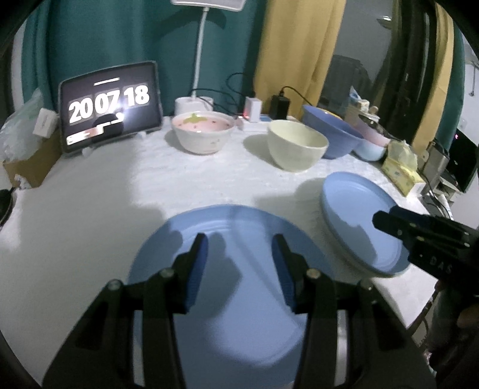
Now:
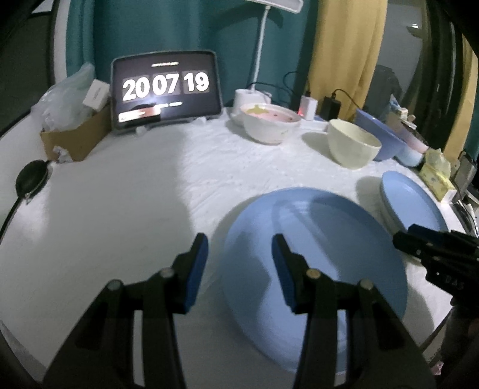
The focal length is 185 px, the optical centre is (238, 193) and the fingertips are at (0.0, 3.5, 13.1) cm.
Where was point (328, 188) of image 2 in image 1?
[257, 199]
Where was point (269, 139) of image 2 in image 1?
[201, 149]
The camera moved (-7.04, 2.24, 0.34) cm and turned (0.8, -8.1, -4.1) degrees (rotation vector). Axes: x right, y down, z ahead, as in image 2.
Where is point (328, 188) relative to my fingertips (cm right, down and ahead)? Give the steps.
Match in image 1: (257, 199)
Lens distortion: too large to triangulate
Depth ≈ 25.5 cm
Right of the camera ≈ 13.7 cm
Down from the camera ≈ -0.7 cm
Offset = (right, down, depth) - fingertips = (13.7, -0.7, 25.5) - (0.0, 3.5, 13.1) = (13.7, -4.2, 12.4) cm
Would closing now pinch that exact spot? no
